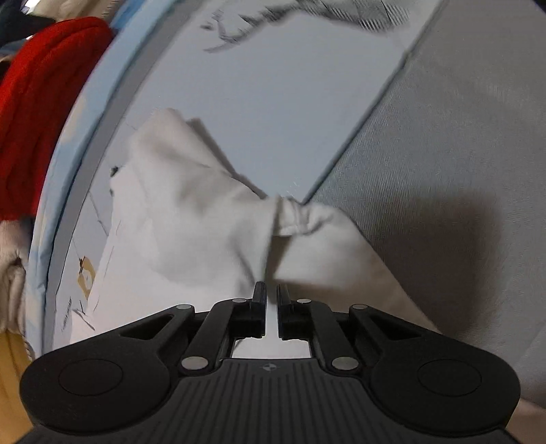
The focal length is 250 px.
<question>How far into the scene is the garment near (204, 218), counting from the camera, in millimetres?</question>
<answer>171 millimetres</answer>
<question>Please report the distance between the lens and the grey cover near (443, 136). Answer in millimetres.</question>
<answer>132 millimetres</answer>
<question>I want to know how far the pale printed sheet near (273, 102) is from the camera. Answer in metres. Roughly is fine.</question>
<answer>0.19 metres</answer>
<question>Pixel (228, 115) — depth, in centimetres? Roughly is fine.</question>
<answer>21 centimetres</answer>
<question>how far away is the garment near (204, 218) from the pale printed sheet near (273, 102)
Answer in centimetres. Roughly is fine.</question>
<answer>11 centimetres</answer>
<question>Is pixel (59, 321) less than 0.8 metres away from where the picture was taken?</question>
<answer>Yes</answer>
